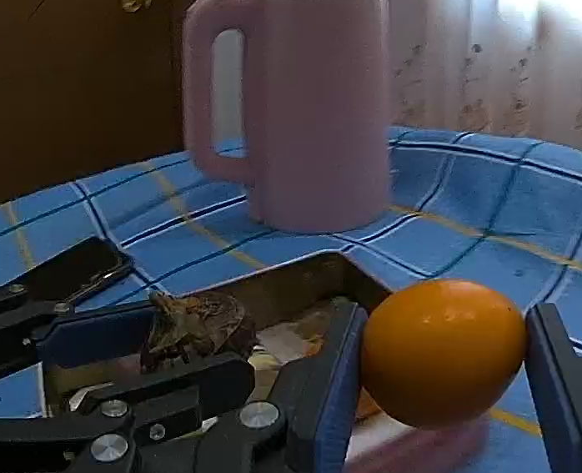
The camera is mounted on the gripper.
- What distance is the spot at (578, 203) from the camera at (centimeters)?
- 36.4 centimeters.
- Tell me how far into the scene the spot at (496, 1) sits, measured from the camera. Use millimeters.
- 942 millimeters.
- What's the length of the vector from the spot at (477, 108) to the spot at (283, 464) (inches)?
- 43.4 inches.
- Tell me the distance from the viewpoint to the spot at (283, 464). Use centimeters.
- 7.9 centimeters.
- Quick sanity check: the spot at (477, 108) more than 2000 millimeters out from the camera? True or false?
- False.
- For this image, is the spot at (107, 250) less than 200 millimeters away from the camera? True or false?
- False.
